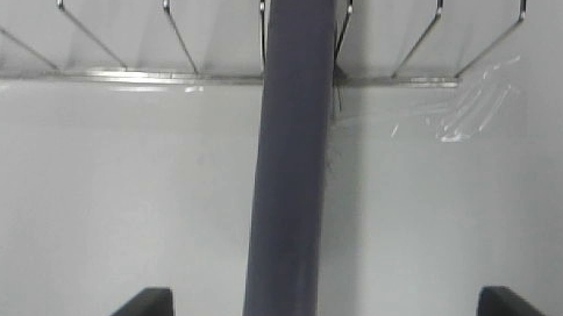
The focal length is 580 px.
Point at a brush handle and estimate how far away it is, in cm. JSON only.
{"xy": [296, 153], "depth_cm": 24.1}
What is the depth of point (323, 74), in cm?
25.2
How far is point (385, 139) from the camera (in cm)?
33.3
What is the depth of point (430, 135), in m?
0.335
